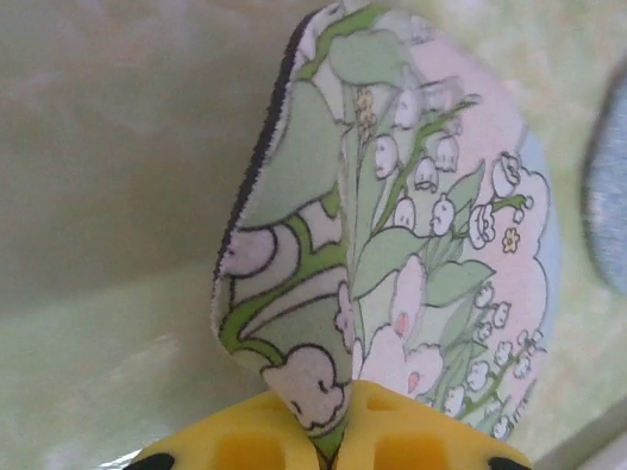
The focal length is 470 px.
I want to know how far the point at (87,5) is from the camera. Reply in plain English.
The camera's distance to the point at (87,5) comes out to 9.5 centimeters.

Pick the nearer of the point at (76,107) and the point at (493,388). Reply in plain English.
Of the point at (493,388) and the point at (76,107), the one nearer the lens is the point at (76,107).

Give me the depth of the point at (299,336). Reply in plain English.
The point at (299,336) appears at a camera distance of 6.6 centimeters.

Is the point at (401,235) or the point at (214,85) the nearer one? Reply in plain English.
Of the point at (401,235) and the point at (214,85), the lower depth value goes to the point at (214,85).

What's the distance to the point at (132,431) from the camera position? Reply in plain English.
The point at (132,431) sits 11.6 centimeters from the camera.

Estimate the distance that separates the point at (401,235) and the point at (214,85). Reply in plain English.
The distance separating the point at (401,235) and the point at (214,85) is roughly 6.3 centimeters.

